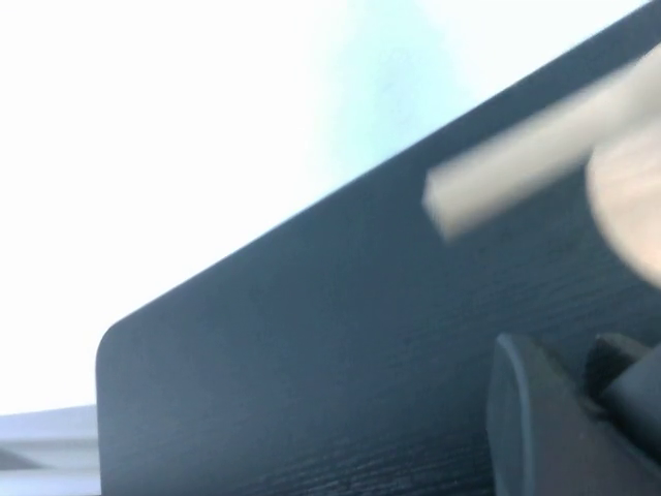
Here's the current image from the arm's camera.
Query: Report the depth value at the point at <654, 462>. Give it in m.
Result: About 0.089 m.
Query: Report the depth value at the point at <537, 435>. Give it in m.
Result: It's about 0.079 m away.
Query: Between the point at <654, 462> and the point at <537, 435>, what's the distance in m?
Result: Straight line: 0.023 m.
